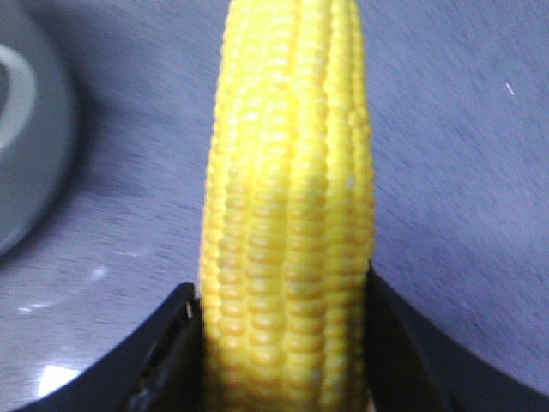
the spot at pixel (67, 240) vs the spot at pixel (243, 190), which is further away
Answer: the spot at pixel (67, 240)
Find the depth of the spot at pixel (386, 371).
Answer: roughly 0.092 m
Do you think the spot at pixel (357, 327) or the spot at pixel (208, 92) is closer to the camera?
Answer: the spot at pixel (357, 327)
Could you estimate how far the spot at pixel (85, 203) is from the camera?
Answer: roughly 0.335 m
What's the 3D distance the spot at pixel (357, 327) to the spot at pixel (208, 92)?
Answer: roughly 0.301 m
